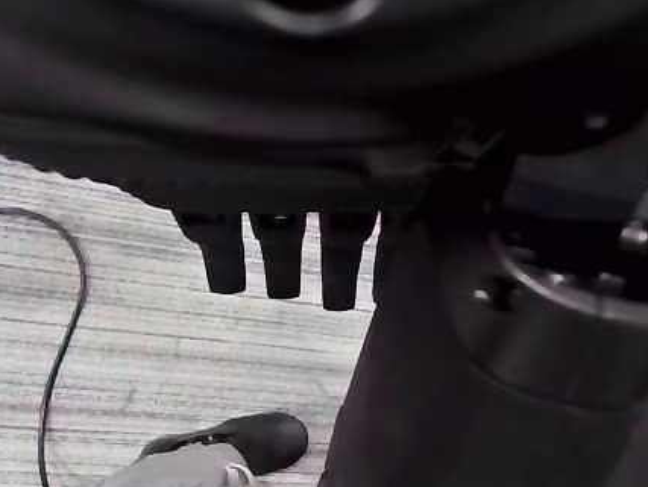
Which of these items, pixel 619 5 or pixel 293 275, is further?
pixel 293 275

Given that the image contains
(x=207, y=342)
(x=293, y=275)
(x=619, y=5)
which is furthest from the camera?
(x=207, y=342)

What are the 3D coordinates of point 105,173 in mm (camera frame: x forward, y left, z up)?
(65, 29, 9)

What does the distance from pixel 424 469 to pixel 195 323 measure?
507 millimetres

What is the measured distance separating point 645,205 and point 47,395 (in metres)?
0.596

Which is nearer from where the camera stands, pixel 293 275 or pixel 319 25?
pixel 319 25

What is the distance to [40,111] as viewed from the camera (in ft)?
0.182

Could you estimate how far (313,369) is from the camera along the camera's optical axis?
0.558 metres

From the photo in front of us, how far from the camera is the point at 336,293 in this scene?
13.5cm

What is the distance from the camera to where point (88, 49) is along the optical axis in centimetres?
4.9

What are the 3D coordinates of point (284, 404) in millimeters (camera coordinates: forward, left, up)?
(533, 47, -192)

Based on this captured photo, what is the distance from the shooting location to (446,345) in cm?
6.1

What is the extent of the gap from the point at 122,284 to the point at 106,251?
44mm

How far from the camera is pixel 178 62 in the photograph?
0.049m

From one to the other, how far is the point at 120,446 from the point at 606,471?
1.718 ft

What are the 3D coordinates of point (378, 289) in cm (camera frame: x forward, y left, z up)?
(7.8, -0.9, -0.8)

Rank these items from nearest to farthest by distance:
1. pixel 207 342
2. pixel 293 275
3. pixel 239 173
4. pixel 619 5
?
pixel 619 5 < pixel 239 173 < pixel 293 275 < pixel 207 342

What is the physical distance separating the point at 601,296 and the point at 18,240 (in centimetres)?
60.9

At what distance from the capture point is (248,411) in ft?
1.705

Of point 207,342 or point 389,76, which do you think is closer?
point 389,76

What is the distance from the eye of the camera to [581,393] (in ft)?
0.176

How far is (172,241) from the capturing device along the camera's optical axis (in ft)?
1.887
